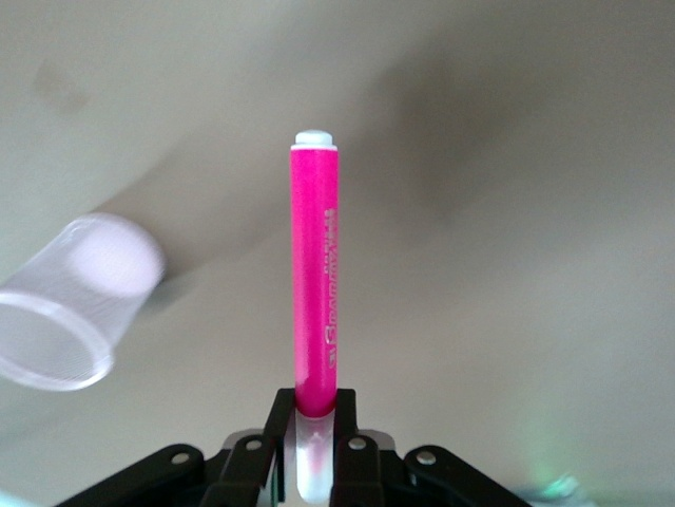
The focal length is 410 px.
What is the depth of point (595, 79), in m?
0.232
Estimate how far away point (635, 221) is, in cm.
28.4
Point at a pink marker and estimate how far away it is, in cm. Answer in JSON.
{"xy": [314, 161], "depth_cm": 12.0}
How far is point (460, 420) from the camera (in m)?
0.446
